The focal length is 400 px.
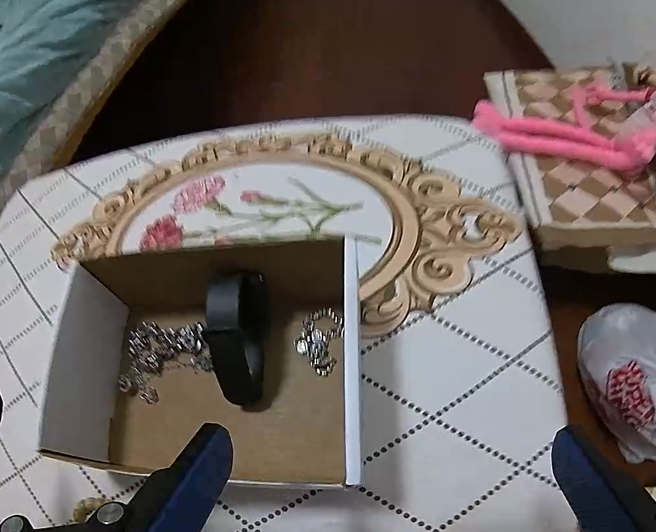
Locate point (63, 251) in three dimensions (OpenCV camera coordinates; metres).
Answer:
(-0.255, -0.022, 0.325)

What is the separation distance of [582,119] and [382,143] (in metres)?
0.573

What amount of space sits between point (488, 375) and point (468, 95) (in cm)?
108.1

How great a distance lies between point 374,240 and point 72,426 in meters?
0.238

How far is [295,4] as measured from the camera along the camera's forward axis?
5.104 ft

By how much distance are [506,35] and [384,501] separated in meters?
1.654

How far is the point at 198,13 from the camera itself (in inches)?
65.42

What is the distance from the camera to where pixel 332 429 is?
8.62 inches

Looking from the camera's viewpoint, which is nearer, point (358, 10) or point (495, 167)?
point (495, 167)

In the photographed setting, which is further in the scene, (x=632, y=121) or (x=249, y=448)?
(x=632, y=121)

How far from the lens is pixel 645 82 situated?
563mm

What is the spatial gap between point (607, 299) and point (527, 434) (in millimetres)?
659

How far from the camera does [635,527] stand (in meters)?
0.047

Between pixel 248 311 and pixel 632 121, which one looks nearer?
pixel 248 311

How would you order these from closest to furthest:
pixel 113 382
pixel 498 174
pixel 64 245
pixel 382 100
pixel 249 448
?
1. pixel 249 448
2. pixel 113 382
3. pixel 498 174
4. pixel 64 245
5. pixel 382 100

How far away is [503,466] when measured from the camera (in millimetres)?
194

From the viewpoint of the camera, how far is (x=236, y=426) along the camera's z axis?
8.91 inches

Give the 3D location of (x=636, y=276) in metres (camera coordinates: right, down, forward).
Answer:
(0.668, 0.003, 0.691)

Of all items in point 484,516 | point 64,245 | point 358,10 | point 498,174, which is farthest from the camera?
point 358,10

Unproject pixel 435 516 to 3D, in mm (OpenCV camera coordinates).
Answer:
(56, 138, 186)

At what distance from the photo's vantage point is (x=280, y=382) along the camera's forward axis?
0.779ft

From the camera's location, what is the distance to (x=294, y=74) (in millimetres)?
1200

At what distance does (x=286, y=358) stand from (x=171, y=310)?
0.093 m
